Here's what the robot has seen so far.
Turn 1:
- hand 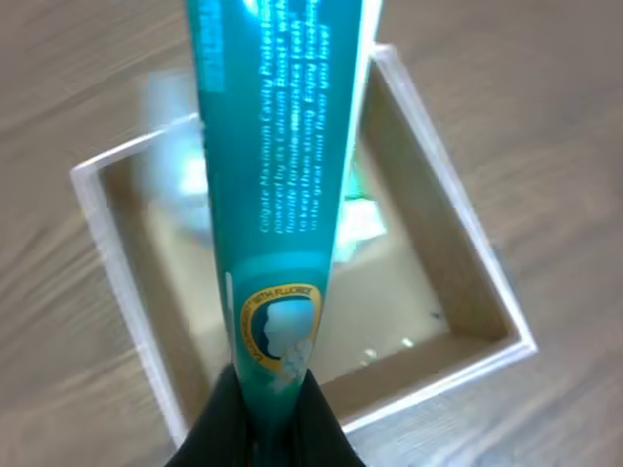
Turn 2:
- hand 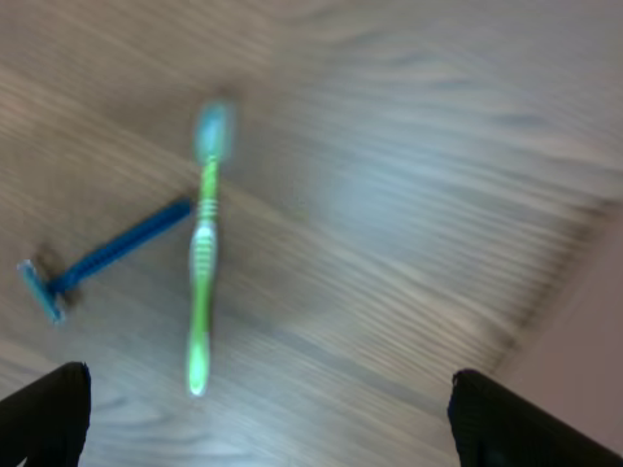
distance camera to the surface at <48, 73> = 24.6 centimetres
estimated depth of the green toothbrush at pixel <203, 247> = 26.4 centimetres
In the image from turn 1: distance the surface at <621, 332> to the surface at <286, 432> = 35.0 centimetres
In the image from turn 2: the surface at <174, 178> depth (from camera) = 26.0 centimetres
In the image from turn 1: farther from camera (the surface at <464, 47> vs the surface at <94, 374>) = The surface at <464, 47>
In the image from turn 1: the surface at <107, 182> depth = 24.2 centimetres
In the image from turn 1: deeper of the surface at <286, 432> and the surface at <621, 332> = The surface at <621, 332>
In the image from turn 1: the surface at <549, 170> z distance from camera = 34.8 centimetres
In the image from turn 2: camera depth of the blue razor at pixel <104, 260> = 25.6 centimetres
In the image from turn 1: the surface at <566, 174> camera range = 34.8 centimetres
